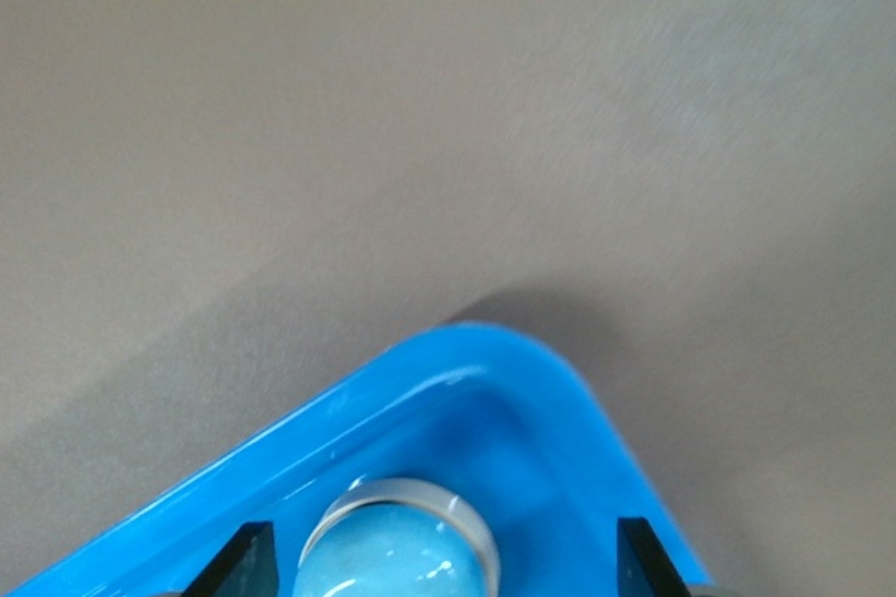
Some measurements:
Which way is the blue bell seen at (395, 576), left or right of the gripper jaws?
Left.
